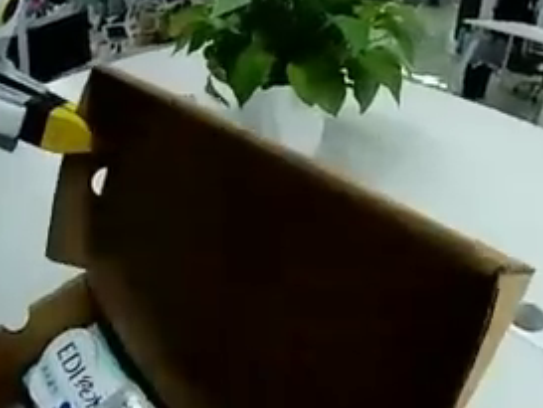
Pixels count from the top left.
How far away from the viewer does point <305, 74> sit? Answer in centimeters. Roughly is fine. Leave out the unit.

52

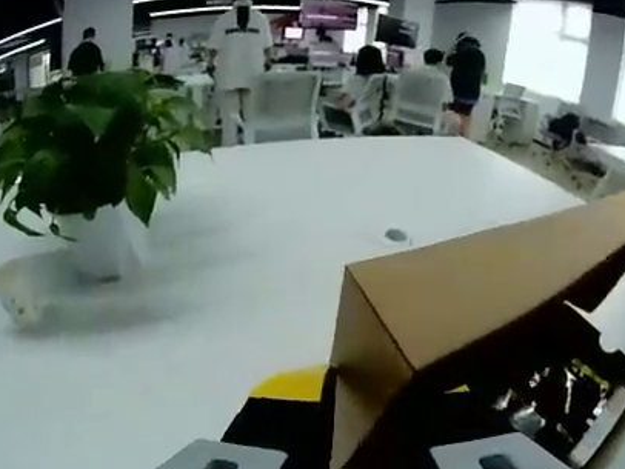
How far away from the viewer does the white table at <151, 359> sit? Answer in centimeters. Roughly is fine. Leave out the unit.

33

